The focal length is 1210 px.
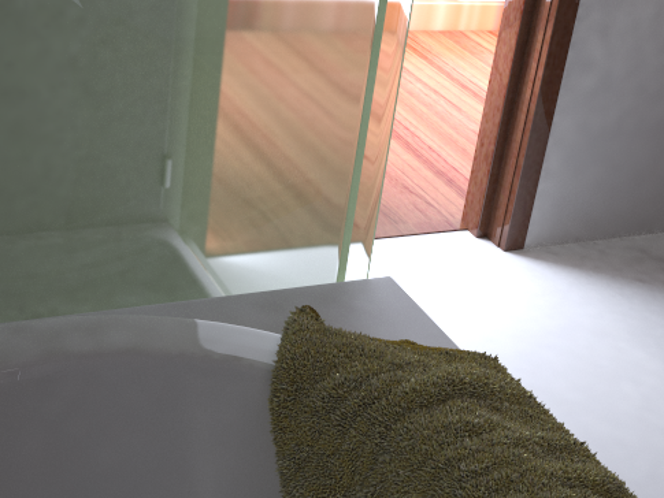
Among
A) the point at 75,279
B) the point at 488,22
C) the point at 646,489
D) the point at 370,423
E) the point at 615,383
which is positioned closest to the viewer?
the point at 370,423

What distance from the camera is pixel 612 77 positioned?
2778 mm

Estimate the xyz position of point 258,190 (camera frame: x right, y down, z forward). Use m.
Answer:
(-0.09, -0.08, 1.60)

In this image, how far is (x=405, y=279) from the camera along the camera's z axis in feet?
8.86

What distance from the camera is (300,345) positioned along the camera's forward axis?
4.72 feet

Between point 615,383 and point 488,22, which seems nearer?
point 615,383

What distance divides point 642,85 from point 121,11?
1.73 metres

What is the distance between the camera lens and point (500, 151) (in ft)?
9.31

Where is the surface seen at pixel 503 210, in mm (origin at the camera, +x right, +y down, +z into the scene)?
(407, -93, 2870)

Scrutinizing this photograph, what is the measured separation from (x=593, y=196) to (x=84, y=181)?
5.64 feet

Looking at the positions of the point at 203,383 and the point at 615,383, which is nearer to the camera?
the point at 203,383

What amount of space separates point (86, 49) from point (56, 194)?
0.60ft

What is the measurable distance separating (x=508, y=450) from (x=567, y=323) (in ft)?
4.44

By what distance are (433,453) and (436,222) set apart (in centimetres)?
171

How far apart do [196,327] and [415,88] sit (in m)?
2.43

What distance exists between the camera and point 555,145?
280 centimetres

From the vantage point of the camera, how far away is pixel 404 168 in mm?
3241

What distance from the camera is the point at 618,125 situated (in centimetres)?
286

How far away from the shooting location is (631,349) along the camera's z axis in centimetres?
255

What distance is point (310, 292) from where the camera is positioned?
1.68m

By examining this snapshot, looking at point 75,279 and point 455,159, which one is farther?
point 455,159

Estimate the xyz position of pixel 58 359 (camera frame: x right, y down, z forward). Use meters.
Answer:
(-0.31, 0.12, 1.42)

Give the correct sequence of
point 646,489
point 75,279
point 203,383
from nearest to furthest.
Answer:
point 203,383
point 75,279
point 646,489
